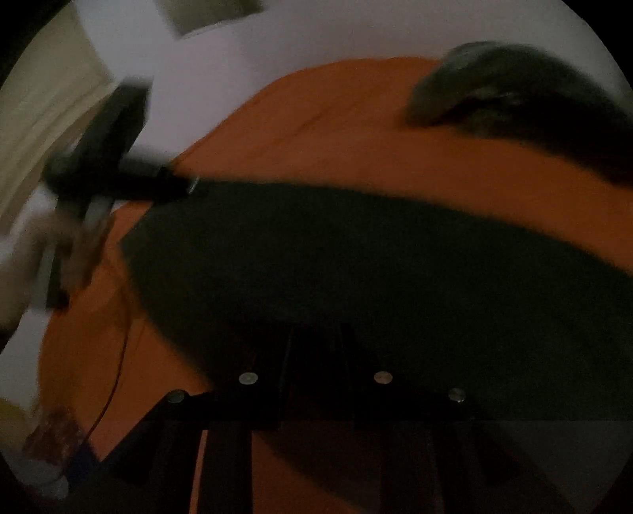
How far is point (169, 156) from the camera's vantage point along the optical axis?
0.629 m
